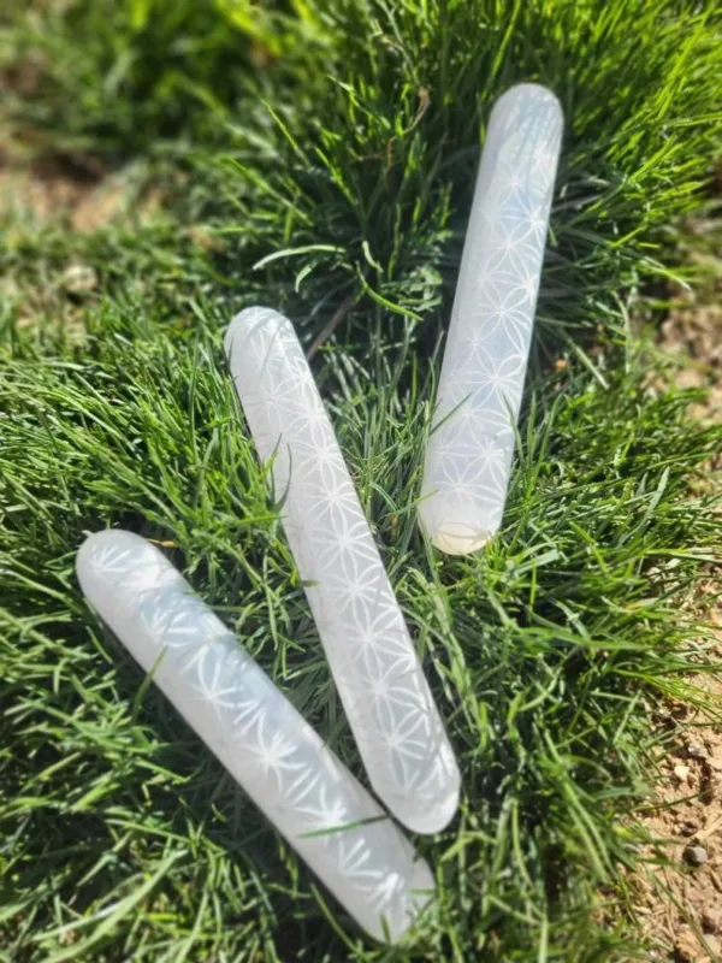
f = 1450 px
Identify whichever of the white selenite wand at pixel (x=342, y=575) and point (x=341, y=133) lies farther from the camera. Point (x=341, y=133), I'd say.
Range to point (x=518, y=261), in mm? Close to 429 millimetres.
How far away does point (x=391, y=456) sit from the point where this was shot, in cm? Depth: 43.6 centimetres.
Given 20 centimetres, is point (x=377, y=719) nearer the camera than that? No.
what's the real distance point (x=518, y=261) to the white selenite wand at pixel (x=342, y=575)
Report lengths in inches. Just about 4.3 inches.
